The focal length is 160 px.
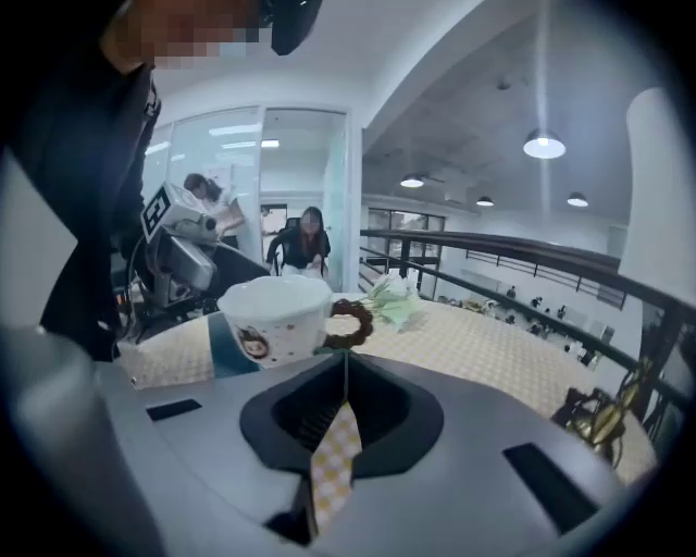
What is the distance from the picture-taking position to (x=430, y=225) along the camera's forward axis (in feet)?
16.19

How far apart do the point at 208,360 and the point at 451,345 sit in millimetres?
456

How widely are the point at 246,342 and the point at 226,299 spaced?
0.143 ft

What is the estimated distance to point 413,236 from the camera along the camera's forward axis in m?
1.01

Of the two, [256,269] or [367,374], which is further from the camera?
[256,269]

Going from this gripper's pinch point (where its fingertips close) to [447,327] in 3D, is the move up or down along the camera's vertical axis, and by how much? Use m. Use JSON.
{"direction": "down", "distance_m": 0.072}

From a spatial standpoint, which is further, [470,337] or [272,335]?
[470,337]

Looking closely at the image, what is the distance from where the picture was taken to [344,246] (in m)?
1.75

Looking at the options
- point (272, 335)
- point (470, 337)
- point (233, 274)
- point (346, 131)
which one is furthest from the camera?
point (346, 131)

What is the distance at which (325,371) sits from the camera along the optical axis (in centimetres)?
8.6

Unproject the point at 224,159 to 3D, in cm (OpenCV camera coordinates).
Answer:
(-131.4, -121.9, 126.6)

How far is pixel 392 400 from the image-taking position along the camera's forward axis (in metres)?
0.07

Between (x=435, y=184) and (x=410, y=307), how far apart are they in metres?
4.47

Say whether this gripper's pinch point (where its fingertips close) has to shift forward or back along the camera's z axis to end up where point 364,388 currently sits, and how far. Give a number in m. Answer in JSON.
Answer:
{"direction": "back", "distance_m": 0.022}

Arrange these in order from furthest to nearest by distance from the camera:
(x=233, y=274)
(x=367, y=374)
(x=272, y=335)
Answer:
(x=233, y=274), (x=272, y=335), (x=367, y=374)

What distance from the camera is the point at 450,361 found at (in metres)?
0.24

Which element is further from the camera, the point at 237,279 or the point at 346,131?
the point at 346,131

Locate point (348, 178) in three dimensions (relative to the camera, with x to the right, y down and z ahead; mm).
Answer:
(-2, -989, 1552)

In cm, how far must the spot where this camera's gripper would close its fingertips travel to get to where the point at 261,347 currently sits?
6.4

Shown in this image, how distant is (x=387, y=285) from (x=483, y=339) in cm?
24.9

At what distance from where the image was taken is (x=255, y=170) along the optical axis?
1.36 meters

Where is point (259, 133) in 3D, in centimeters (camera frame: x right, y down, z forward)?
(-91.7, -145.0, 124.0)

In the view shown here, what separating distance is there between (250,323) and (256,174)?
73.31 inches

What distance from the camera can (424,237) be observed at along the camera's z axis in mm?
915

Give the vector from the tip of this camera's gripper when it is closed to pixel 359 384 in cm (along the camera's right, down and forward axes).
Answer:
(1.4, 1.5, -1.8)

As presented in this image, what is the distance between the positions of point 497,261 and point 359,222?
17.439 feet

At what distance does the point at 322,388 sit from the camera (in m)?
0.08
